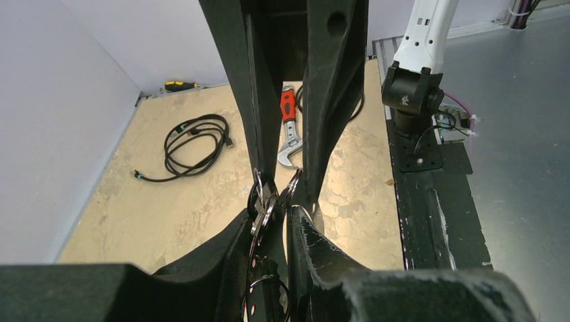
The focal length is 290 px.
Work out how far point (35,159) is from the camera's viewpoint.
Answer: about 24.9in
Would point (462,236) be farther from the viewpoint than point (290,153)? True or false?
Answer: false
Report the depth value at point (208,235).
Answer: about 21.7in
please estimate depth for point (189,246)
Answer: about 21.7in
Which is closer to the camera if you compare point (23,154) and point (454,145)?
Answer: point (454,145)
